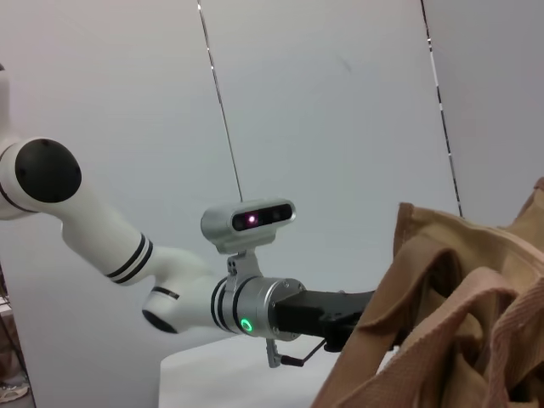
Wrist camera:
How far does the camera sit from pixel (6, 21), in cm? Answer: 82.6 cm.
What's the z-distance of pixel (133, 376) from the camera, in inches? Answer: 36.1 in.
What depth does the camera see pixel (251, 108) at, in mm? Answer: 924 mm.
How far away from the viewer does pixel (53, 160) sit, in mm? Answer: 564 mm.
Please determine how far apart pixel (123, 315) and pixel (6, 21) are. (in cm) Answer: 51.9 cm.
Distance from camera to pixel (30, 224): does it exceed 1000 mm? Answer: No.
